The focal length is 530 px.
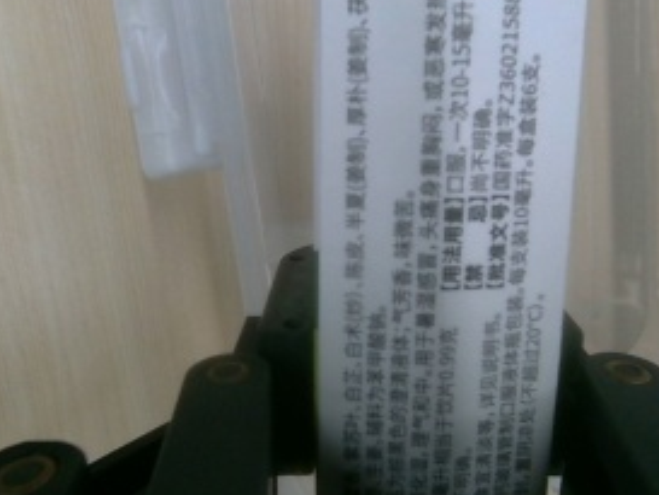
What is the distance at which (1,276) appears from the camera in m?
0.242

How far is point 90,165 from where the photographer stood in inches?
9.21

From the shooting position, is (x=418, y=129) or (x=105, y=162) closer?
(x=418, y=129)

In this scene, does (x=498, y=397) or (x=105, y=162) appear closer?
(x=498, y=397)

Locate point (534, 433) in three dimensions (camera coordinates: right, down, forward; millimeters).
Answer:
(28, 26, 71)

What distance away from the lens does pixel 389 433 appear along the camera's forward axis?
0.069 meters

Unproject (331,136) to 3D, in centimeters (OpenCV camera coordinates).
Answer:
(0.0, -1.3, 6.1)

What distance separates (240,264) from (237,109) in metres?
0.070

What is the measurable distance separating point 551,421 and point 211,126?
7.80 inches

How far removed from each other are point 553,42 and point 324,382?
0.050 meters

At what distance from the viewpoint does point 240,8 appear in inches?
8.82

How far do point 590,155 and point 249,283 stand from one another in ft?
0.570

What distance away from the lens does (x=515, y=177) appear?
62 mm

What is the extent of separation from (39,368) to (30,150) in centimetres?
10.2

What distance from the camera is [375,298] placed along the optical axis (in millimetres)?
65

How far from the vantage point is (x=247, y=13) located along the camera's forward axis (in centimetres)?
22.5

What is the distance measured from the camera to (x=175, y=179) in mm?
237

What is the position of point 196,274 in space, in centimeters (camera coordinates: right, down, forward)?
(-6.2, 1.2, 24.7)

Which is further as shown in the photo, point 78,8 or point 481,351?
point 78,8

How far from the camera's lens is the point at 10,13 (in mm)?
219

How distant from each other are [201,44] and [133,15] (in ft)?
0.097
